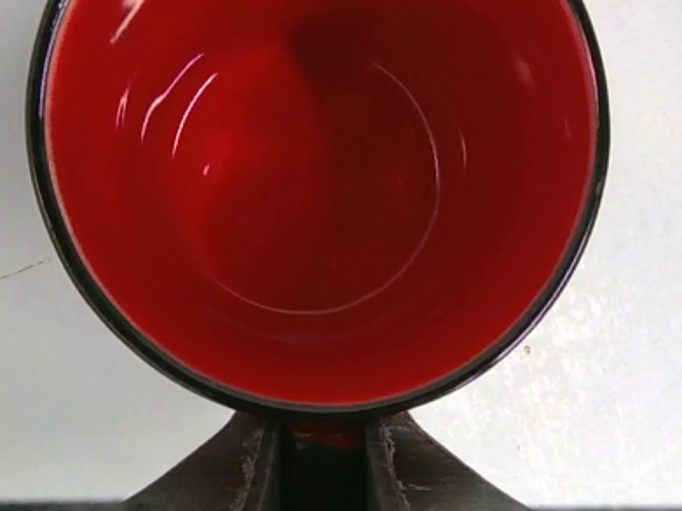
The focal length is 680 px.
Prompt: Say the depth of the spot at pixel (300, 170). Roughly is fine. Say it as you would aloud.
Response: sixteen centimetres

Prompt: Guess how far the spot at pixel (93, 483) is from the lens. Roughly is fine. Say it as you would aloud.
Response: eighteen centimetres

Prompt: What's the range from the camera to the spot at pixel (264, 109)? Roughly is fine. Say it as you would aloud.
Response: sixteen centimetres

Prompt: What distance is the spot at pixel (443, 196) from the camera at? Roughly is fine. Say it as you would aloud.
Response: sixteen centimetres

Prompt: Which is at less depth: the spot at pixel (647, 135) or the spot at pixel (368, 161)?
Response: the spot at pixel (368, 161)

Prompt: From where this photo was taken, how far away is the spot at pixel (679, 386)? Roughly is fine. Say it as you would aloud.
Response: twenty-one centimetres

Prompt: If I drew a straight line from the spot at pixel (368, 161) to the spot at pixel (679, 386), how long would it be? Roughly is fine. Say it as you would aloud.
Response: thirteen centimetres

